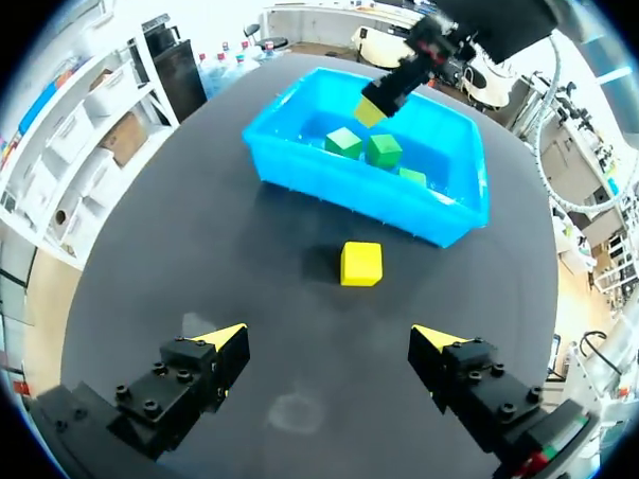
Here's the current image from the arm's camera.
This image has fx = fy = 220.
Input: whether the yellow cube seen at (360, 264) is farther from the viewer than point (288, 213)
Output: No
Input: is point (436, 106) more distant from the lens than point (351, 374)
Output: Yes
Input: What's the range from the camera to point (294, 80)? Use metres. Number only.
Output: 0.352
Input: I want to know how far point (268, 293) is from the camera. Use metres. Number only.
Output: 0.194
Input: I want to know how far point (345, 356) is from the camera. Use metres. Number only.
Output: 0.173
